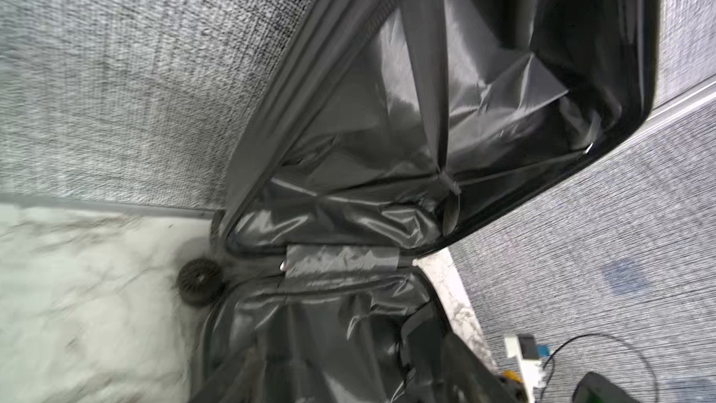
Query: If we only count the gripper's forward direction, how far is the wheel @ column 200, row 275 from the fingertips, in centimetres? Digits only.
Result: 21.6
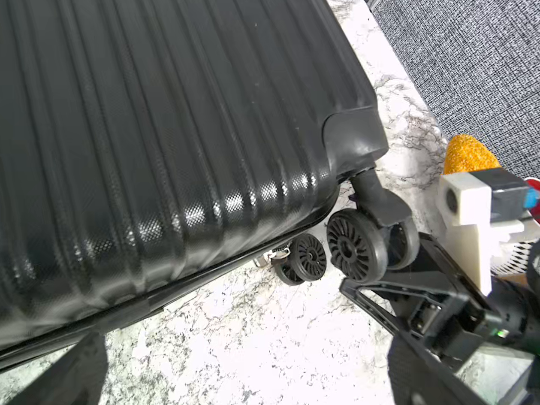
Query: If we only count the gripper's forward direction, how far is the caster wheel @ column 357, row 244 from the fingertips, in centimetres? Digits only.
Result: 9.6
